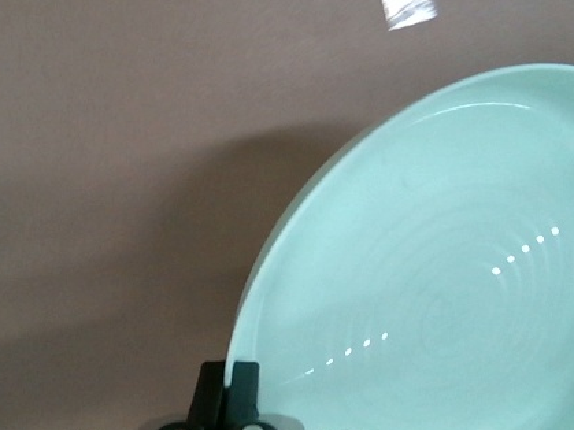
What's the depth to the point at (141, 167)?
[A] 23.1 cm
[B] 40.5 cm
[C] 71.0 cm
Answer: [A]
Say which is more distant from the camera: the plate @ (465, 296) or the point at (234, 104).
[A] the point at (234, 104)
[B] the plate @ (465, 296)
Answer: [A]
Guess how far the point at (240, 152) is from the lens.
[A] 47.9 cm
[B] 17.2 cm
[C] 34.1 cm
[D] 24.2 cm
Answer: [D]
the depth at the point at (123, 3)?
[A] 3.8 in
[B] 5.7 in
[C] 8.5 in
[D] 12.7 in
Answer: [C]
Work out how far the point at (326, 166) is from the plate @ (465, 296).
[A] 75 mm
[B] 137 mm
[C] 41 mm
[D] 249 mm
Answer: [A]
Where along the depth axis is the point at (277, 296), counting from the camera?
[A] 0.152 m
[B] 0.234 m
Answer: [A]
